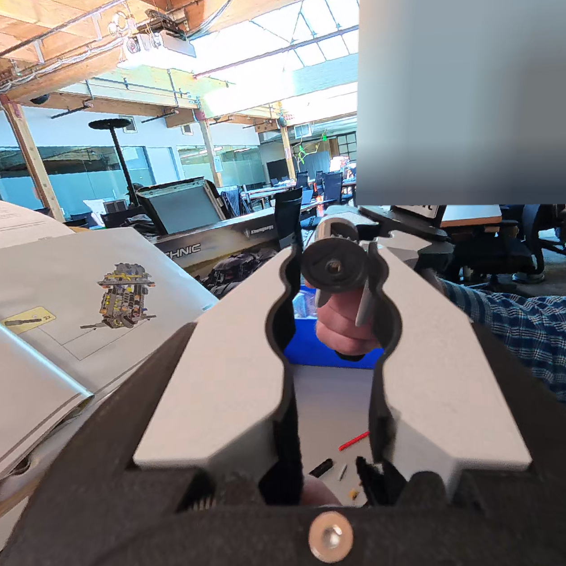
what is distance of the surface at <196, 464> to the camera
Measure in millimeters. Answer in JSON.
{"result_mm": 65}
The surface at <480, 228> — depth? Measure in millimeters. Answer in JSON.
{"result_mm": 1991}
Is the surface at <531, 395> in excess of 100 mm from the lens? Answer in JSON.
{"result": false}
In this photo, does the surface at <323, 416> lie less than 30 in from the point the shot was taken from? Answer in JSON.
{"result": true}
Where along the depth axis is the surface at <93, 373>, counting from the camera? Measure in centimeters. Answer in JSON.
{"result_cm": 36.3}
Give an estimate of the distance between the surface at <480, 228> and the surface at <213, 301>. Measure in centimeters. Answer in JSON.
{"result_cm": 196.1}
